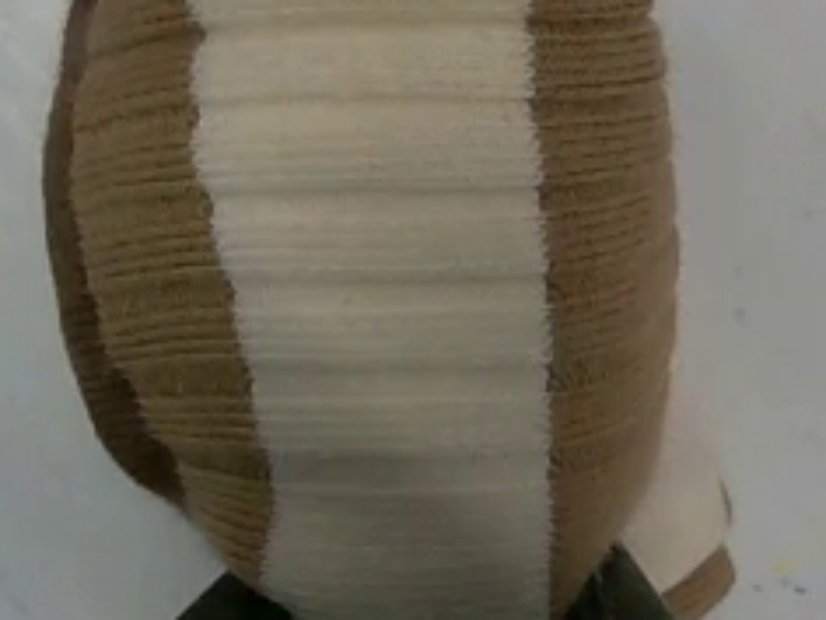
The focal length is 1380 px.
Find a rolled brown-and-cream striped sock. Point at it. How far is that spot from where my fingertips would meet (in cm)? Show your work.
Where the fingertips would meet: at (444, 557), depth: about 14.9 cm
Rolled brown-and-cream striped sock: at (400, 218), depth: about 9.9 cm
Ahead = object depth - fingertip depth = 9.9 - 14.9 = -5.0 cm
Right of the fingertips: about -0.1 cm
Down from the fingertips: about -3.0 cm
Distance = sqrt(ahead^2 + right^2 + down^2) = sqrt((-5.0)^2 + (-0.1)^2 + (-3.0)^2) = 5.8 cm
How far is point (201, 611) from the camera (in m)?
0.113
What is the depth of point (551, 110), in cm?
9.8
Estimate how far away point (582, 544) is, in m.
0.112
